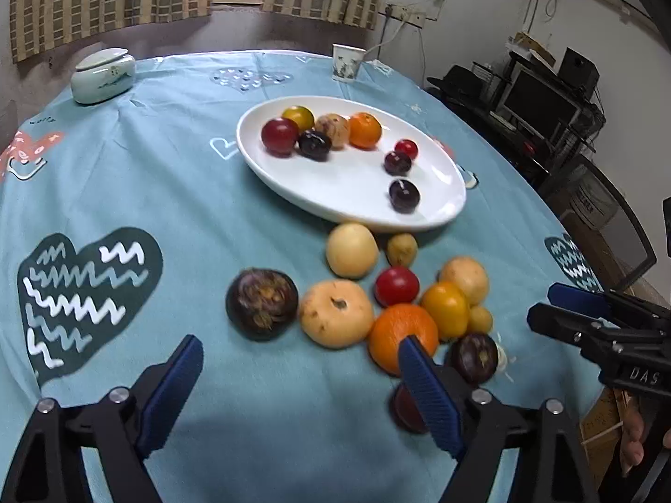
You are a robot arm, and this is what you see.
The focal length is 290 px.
Prompt: Suppose a gust pushed the dark round fruit at pixel (262, 301) leftward in the camera's view. Would that bring it nearer to the small red fruit at pixel (396, 285) side to side?
Response: no

Prompt: If this photo is mirrored horizontally, which side of the yellow fruit at pixel (442, 299) will the dark round fruit at pixel (262, 301) be on, right or left?
Response: right

Prompt: If sunlight bounced off a mirror at the yellow fruit at pixel (442, 299) and landed on the round tan fruit at pixel (336, 314), which way in the frame would the reflected light travel, right or left?
Response: left

